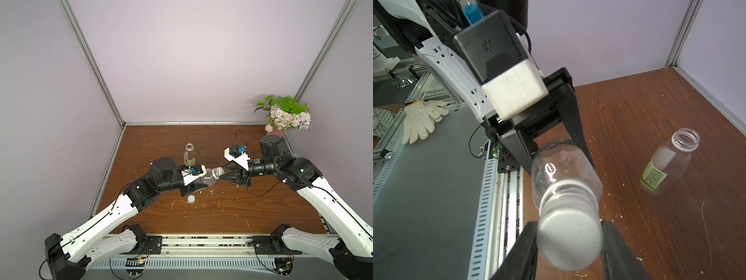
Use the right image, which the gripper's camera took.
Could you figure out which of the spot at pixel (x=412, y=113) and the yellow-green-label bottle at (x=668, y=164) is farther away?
The spot at pixel (x=412, y=113)
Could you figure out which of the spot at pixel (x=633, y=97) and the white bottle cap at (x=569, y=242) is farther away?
The spot at pixel (x=633, y=97)
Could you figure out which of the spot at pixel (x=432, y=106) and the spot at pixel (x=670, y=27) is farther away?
The spot at pixel (x=432, y=106)
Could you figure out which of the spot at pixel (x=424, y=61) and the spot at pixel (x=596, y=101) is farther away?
The spot at pixel (x=596, y=101)
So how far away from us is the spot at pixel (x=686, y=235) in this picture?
35.6cm
